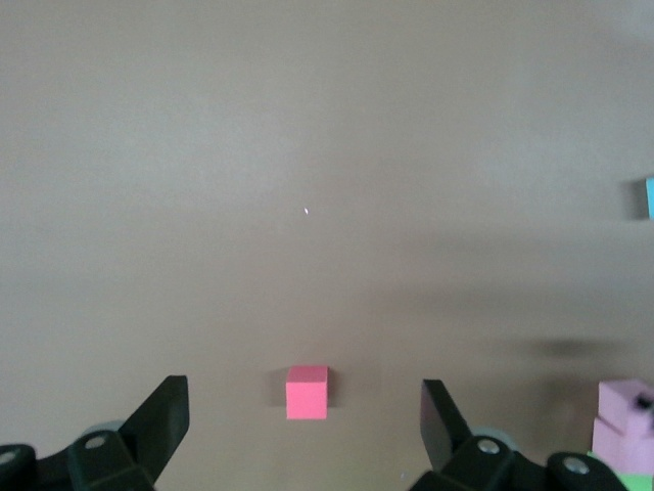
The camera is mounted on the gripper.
<question>Do you know how wide the small matte pink foam cube @ (308,378) is? No need to be exact.</question>
<answer>about 0.06 m</answer>
<question>From this vantage point, how far off is the small matte pink foam cube @ (308,378)? No need to be exact.</question>
<answer>about 0.61 m</answer>
